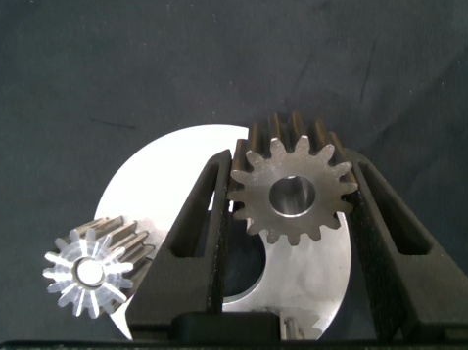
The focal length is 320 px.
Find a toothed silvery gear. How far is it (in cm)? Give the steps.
Pixel: (294, 177)
Edge pixels: (232, 172), (356, 187)
Size in the image = sqrt((356 - 232)^2 + (187 - 172)^2) = 125 px
Actual size ≈ 3.9 cm
Depth = focal length * actual size / size in the image = 320 * 3.9 / 125 = 10.0 cm
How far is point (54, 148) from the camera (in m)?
0.173
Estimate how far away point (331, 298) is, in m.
0.156
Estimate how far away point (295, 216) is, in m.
0.103
